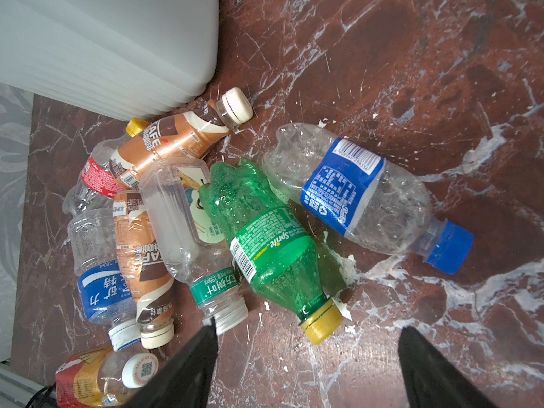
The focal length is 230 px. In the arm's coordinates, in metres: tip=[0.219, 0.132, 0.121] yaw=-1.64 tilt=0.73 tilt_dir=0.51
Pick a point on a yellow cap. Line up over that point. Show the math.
Yellow cap: pixel (318, 326)
Where the gripper would land: (360, 285)
Offset right in the image ≈ -0.021 m
Offset up in the image ≈ -0.019 m
Image right, in the arm's axes = (cos(yaw), sin(yaw)) = (cos(-1.64), sin(-1.64)) = (-0.069, -0.998)
Image up, in the arm's axes = (-sin(yaw), cos(yaw)) = (0.998, -0.069)
Move = offset right × image right + offset up × image up = -0.021 × (-0.069, -0.998) + (-0.019) × (0.998, -0.069) = (-0.018, 0.022) m
New position = tip + move = (0.219, 0.132) + (-0.018, 0.022) = (0.201, 0.154) m
Distance to move = √((-0.018)² + 0.022²) = 0.028 m
Lined up to begin with (within 0.02 m)? 0.028 ≥ 0.02, so no
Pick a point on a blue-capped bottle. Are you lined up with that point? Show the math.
Blue-capped bottle: pixel (371, 200)
Where the gripper would land: (360, 285)
Offset right in the image ≈ 0.016 m
Offset up in the image ≈ 0.063 m
Image right, in the arm's axes = (cos(yaw), sin(yaw)) = (cos(-1.64), sin(-1.64)) = (-0.069, -0.998)
Image up, in the arm's axes = (-sin(yaw), cos(yaw)) = (0.998, -0.069)
Move = offset right × image right + offset up × image up = 0.016 × (-0.069, -0.998) + 0.063 × (0.998, -0.069) = (0.062, -0.020) m
New position = tip + move = (0.219, 0.132) + (0.062, -0.020) = (0.281, 0.112) m
Distance to move = √(0.062² + (-0.020)²) = 0.065 m
Lined up (within 0.02 m)? 0.065 ≥ 0.02, so no
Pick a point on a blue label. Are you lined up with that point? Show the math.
Blue label: pixel (345, 173)
Where the gripper would land: (360, 285)
Offset right in the image ≈ 0.001 m
Offset up in the image ≈ 0.080 m
Image right, in the arm's axes = (cos(yaw), sin(yaw)) = (cos(-1.64), sin(-1.64)) = (-0.069, -0.998)
Image up, in the arm's axes = (-sin(yaw), cos(yaw)) = (0.998, -0.069)
Move = offset right × image right + offset up × image up = 0.001 × (-0.069, -0.998) + 0.080 × (0.998, -0.069) = (0.080, -0.007) m
New position = tip + move = (0.219, 0.132) + (0.080, -0.007) = (0.299, 0.125) m
Distance to move = √(0.080² + (-0.007)²) = 0.080 m
Lined up (within 0.02 m)? 0.080 ≥ 0.02, so no
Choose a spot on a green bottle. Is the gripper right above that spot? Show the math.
Green bottle: pixel (271, 244)
Where the gripper would land: (360, 285)
Offset right in the image ≈ -0.051 m
Offset up in the image ≈ 0.034 m
Image right, in the arm's axes = (cos(yaw), sin(yaw)) = (cos(-1.64), sin(-1.64)) = (-0.069, -0.998)
Image up, in the arm's axes = (-sin(yaw), cos(yaw)) = (0.998, -0.069)
Move = offset right × image right + offset up × image up = -0.051 × (-0.069, -0.998) + 0.034 × (0.998, -0.069) = (0.037, 0.049) m
New position = tip + move = (0.219, 0.132) + (0.037, 0.049) = (0.256, 0.181) m
Distance to move = √(0.037² + 0.049²) = 0.061 m
Lined up (within 0.02 m)? 0.061 ≥ 0.02, so no
